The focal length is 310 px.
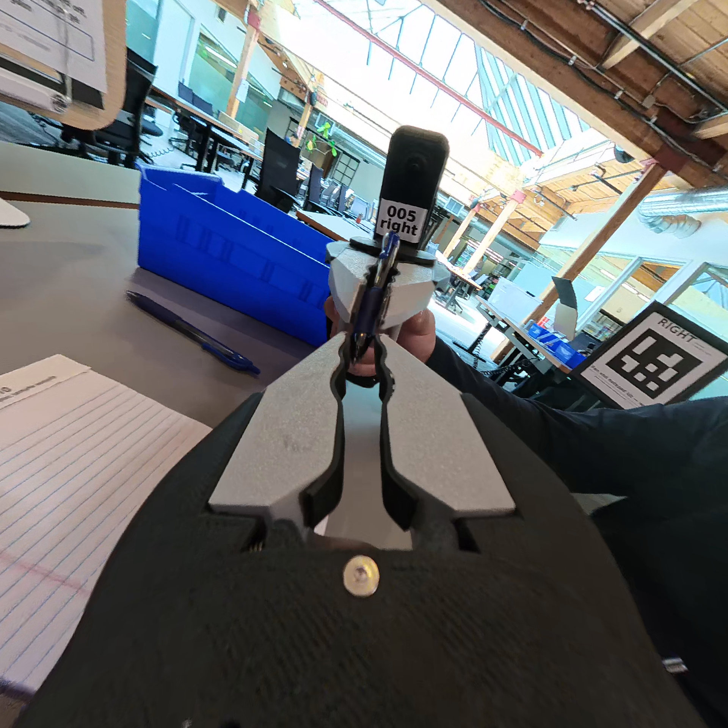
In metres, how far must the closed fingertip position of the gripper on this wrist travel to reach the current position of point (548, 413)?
0.363

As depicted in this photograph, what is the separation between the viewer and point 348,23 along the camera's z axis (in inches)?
175.49

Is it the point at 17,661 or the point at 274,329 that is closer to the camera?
the point at 17,661

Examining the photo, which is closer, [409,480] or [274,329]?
[409,480]

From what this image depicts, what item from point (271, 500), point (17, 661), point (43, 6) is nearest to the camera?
point (271, 500)

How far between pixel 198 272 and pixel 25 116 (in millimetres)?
3965

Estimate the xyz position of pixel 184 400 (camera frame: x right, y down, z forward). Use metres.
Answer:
(-0.132, 0.027, 0.224)

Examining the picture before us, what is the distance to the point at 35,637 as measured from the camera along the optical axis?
10.8 cm

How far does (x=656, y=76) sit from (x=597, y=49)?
0.670 metres

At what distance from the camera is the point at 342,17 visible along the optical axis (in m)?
4.415

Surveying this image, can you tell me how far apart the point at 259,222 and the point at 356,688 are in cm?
55.7

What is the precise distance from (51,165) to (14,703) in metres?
0.632

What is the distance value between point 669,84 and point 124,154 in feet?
17.471

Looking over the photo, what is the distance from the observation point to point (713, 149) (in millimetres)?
3236

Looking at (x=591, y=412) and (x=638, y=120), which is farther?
(x=638, y=120)

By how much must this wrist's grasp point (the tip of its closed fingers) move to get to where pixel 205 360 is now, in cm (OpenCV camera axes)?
(-14.0, 1.1, 11.8)

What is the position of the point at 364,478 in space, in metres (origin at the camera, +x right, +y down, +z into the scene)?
(0.001, 0.094, 0.252)

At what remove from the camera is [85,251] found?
1.030ft

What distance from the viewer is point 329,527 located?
0.656 ft

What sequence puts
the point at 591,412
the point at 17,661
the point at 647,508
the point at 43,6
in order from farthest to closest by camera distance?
1. the point at 591,412
2. the point at 647,508
3. the point at 43,6
4. the point at 17,661

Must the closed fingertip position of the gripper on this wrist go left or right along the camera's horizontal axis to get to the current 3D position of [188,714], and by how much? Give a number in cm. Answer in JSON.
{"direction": "left", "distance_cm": 2.1}

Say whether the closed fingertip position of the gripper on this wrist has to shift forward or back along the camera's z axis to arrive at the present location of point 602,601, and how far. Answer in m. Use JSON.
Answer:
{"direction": "back", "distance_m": 0.102}

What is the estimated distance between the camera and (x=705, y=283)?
12.413 feet

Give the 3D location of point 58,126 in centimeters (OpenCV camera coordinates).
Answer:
(-220.6, -171.5, 220.8)

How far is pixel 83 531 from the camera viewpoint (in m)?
0.137

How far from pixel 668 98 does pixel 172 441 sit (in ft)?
17.153

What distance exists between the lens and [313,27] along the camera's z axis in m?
4.925
